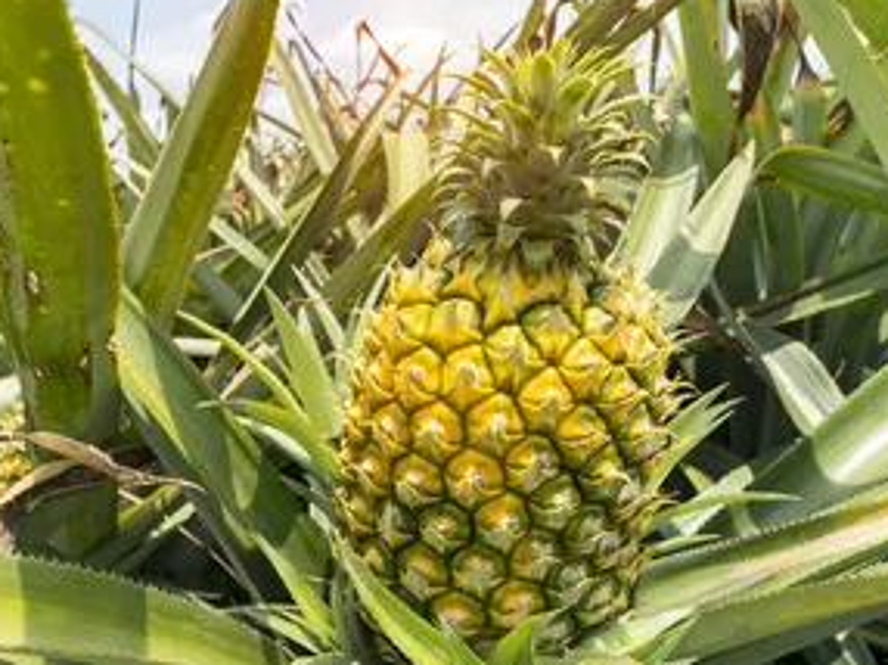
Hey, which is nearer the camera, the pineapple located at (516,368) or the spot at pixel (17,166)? Of the pineapple located at (516,368) and the spot at pixel (17,166), the shallower in depth is the spot at pixel (17,166).
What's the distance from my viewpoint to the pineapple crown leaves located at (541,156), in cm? The pineapple crown leaves located at (541,156) lies at roughly 47.8 cm from the camera.
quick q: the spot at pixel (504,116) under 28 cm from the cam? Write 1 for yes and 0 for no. 0
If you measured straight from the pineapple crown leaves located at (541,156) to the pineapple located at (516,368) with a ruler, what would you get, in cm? In the real scene, the pineapple crown leaves located at (541,156) and the pineapple located at (516,368) are separated by 7.7 cm, point to point.
